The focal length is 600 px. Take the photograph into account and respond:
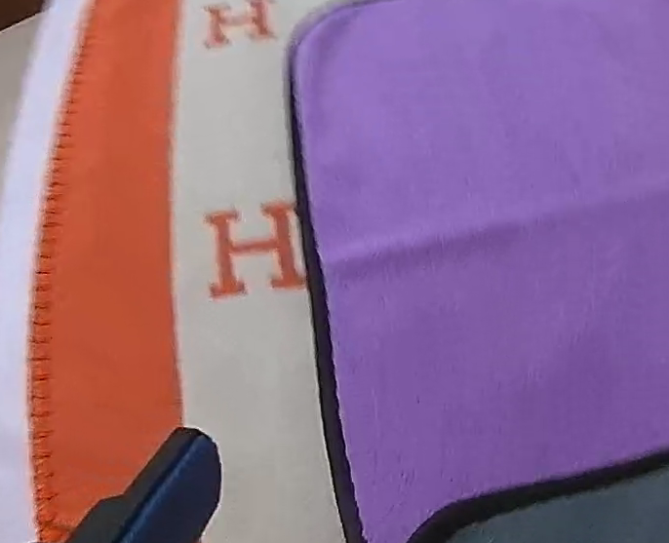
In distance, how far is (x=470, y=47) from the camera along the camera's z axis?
31.0 cm

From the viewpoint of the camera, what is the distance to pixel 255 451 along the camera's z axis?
227 millimetres

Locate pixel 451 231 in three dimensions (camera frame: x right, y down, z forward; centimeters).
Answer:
(5.0, -1.7, 25.6)

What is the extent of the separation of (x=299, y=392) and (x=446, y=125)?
0.146 metres

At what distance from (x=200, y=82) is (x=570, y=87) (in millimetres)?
209

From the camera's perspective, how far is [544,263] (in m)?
0.241

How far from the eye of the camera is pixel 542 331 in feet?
0.746

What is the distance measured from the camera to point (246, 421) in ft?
0.767

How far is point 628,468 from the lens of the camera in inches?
7.37

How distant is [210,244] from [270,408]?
0.280 ft

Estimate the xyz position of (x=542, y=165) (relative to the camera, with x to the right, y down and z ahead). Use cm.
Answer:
(9.6, -5.0, 26.5)

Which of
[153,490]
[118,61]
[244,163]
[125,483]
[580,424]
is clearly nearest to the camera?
[153,490]

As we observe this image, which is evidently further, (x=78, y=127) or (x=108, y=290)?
(x=78, y=127)

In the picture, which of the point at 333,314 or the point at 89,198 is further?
the point at 89,198

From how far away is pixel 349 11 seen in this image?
1.119ft

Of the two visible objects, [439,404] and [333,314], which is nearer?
[439,404]

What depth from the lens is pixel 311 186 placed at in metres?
0.279

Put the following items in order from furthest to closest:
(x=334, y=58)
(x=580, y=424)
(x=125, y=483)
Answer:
(x=334, y=58) → (x=125, y=483) → (x=580, y=424)

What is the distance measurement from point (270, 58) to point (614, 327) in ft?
0.786

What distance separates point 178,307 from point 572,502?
18.1 cm

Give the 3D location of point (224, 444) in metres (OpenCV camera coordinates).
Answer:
(-0.045, 0.068, 0.230)

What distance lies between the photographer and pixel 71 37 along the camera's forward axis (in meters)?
0.386

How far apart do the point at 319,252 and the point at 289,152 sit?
6.4 cm
